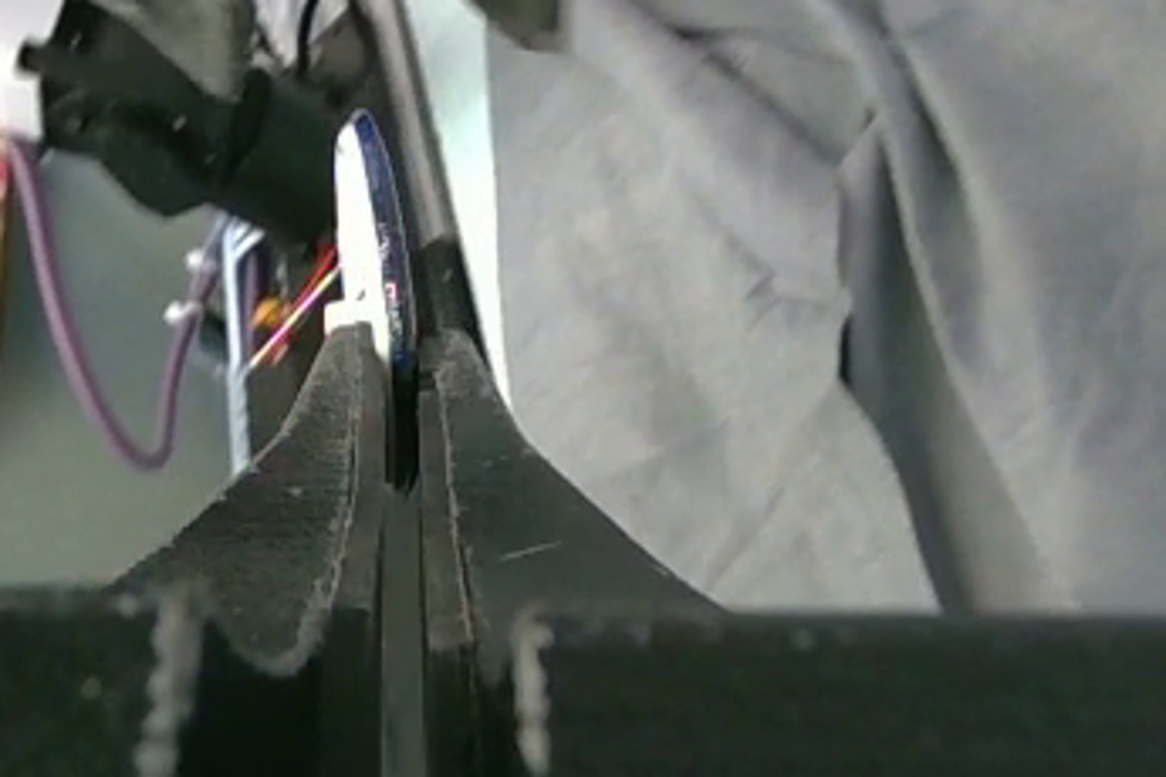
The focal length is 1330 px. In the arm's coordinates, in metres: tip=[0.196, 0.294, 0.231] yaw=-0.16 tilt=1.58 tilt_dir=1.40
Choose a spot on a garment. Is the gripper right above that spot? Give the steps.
Garment: pixel (1002, 146)
Where the gripper would land: (1131, 757)
Offset right in the image: about 0.023 m, ignoring height (the point only appears left of the landing spot because of the viewpoint)
Offset up in the image: about 0.140 m
Image right, in the arm's axes = (cos(yaw), sin(yaw)) = (cos(-0.16), sin(-0.16)) = (0.987, -0.159)
Image up, in the arm's axes = (-sin(yaw), cos(yaw)) = (0.159, 0.987)
Move = offset right * image right + offset up * image up = 0.023 * (0.987, -0.159) + 0.140 * (0.159, 0.987) = (0.045, 0.135) m
Target = tip + move = (0.196, 0.294) + (0.045, 0.135) = (0.241, 0.429) m
Distance to move = sqrt(0.045^2 + 0.135^2) = 0.142 m
Lined up (within 0.02 m)? 0.142 >= 0.02, so no
